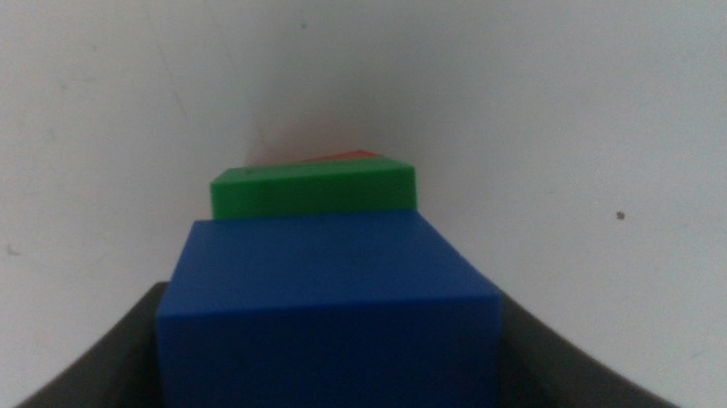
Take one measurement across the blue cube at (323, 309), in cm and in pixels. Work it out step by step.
Real span: about 5.7 cm
Edge pixels: (159, 309), (500, 309)
Span in pixels = 500 - 159 = 341 px
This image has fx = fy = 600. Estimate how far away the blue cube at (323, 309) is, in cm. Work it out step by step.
Depth = focal length * real span / span in pixels = 600 * 5.7 / 341 = 10.0 cm
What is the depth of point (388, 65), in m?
0.240
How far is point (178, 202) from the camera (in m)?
0.242
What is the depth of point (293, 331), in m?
0.095
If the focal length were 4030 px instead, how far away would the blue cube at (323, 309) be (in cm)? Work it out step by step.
Depth = focal length * real span / span in pixels = 4030 * 5.7 / 341 = 67.4 cm
